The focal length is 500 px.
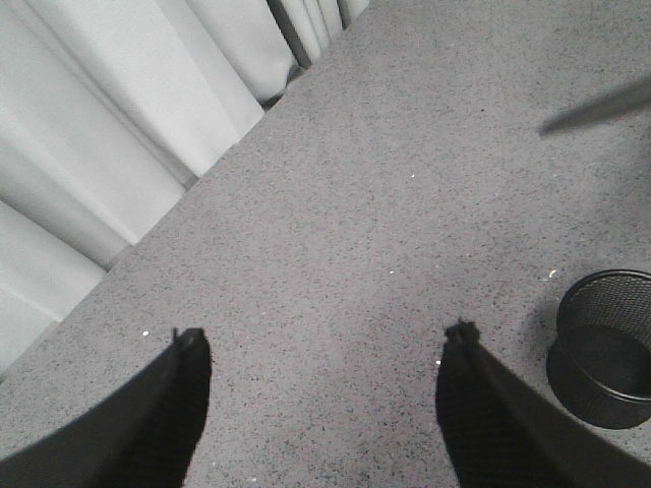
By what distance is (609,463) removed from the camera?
0.221ft

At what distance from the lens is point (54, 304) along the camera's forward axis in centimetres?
53.0

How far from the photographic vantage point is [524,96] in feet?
1.896

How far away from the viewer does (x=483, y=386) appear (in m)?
0.089

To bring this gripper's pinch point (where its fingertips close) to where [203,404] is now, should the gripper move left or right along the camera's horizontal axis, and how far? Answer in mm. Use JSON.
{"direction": "left", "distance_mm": 26}

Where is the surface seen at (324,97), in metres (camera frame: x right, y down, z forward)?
(-0.002, -0.164, 0.651)

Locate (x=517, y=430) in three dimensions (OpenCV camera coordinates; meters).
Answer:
(0.029, 0.031, 0.076)

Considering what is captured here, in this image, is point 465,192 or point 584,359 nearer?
point 584,359

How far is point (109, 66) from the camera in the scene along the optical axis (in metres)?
0.478

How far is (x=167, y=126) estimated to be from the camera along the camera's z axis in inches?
21.74

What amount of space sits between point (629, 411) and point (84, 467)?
0.365 metres

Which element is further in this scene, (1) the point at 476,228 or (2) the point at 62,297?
(2) the point at 62,297

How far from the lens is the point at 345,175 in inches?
22.57

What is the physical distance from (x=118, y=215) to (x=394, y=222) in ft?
0.964

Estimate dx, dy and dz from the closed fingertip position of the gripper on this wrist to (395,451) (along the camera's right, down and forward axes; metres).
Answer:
(0.056, 0.150, 0.289)

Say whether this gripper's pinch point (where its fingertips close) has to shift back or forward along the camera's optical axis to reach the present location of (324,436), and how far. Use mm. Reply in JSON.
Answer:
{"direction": "forward", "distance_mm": 308}

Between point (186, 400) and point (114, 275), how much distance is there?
51.9 cm

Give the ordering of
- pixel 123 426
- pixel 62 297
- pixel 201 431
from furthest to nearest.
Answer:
pixel 62 297 > pixel 201 431 > pixel 123 426

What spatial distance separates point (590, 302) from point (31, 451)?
0.397m

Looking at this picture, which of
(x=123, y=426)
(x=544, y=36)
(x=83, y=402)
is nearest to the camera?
(x=123, y=426)

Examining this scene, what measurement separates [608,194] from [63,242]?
546mm

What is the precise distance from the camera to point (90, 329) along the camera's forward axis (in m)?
0.535

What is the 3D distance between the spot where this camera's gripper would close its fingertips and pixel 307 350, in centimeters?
36.3

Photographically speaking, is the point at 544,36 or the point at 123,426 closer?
the point at 123,426

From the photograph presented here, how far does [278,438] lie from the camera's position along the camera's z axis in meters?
0.432

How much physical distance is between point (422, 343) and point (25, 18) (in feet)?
1.423

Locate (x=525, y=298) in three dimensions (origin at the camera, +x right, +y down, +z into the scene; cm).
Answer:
(17.8, 6.7, 45.0)
